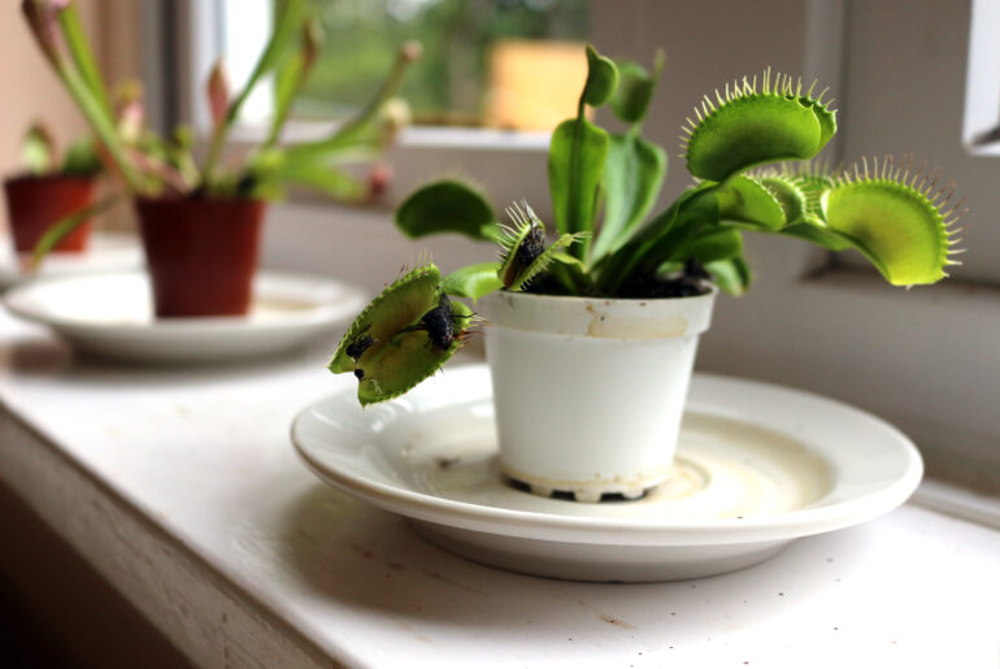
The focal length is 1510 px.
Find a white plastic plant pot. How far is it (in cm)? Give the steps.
Pixel: (591, 387)
Edge pixels: (500, 457), (713, 296)
Apparent span = √((713 - 500)² + (457 - 296)²) = 267 px
Real span ≈ 6.9 cm
Distance from the camera = focal length × real span / apparent span = 1510 × 6.9 / 267 = 39.0 cm
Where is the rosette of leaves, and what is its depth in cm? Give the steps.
Pixel: (711, 213)
Edge pixels: (399, 213), (950, 187)
Apparent span = √((950 - 399)² + (213 - 187)²) = 552 px
Real span ≈ 13.8 cm
Distance from the camera = focal length × real span / apparent span = 1510 × 13.8 / 552 = 37.8 cm
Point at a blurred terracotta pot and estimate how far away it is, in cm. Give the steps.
Pixel: (200, 253)
Edge pixels: (183, 198), (220, 315)
Apparent span = √((220 - 183)² + (315 - 198)²) = 123 px
Real span ≈ 4.9 cm
Distance from the camera = focal length × real span / apparent span = 1510 × 4.9 / 123 = 60.2 cm
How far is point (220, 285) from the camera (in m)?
0.606
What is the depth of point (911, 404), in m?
0.467
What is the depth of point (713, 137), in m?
0.355
